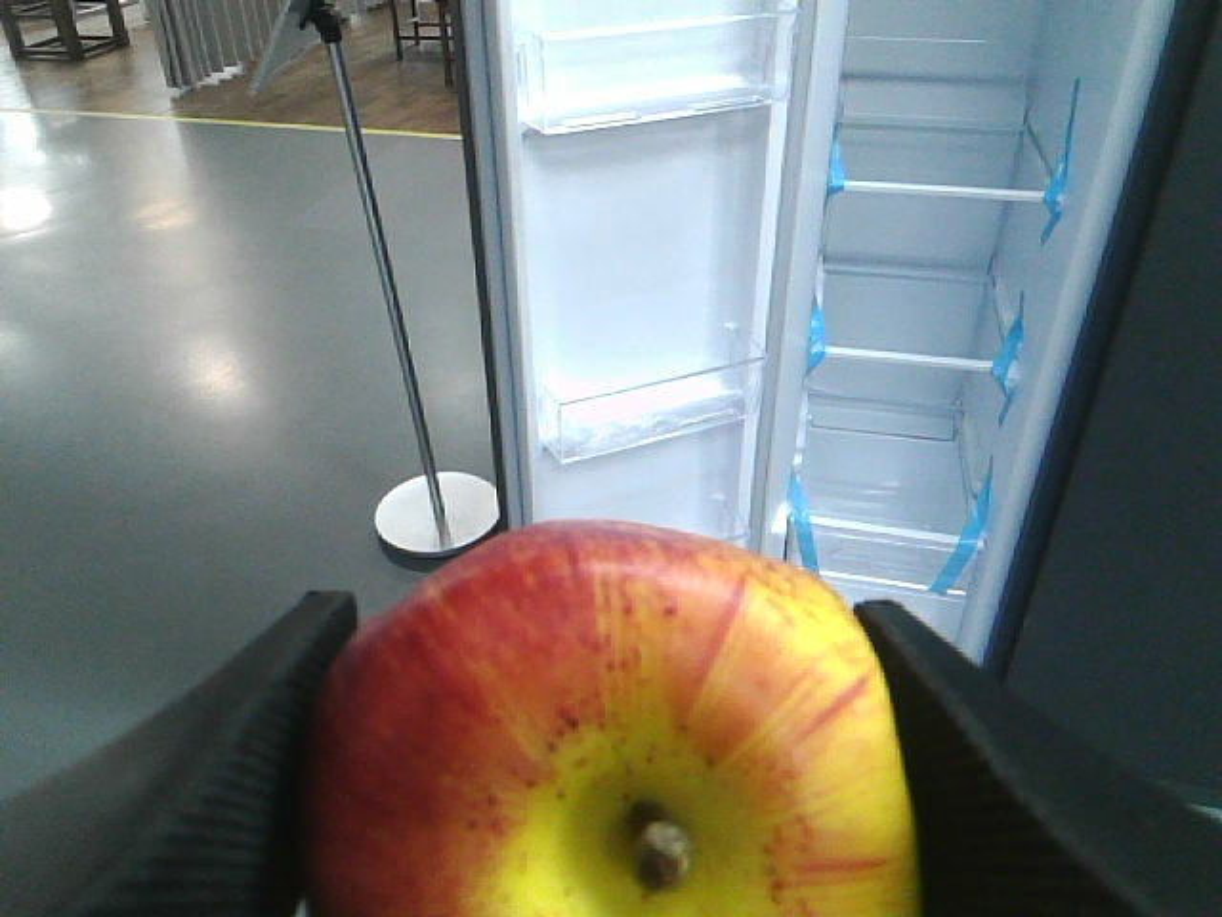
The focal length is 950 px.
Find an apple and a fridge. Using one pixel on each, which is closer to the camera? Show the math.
Apple: at (608, 717), depth: about 9.1 cm
Fridge: at (795, 237), depth: about 114.4 cm
Depths: 9.1 < 114.4
Answer: apple
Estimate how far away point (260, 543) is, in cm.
205.6
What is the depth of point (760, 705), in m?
0.092
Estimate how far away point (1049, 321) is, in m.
1.231
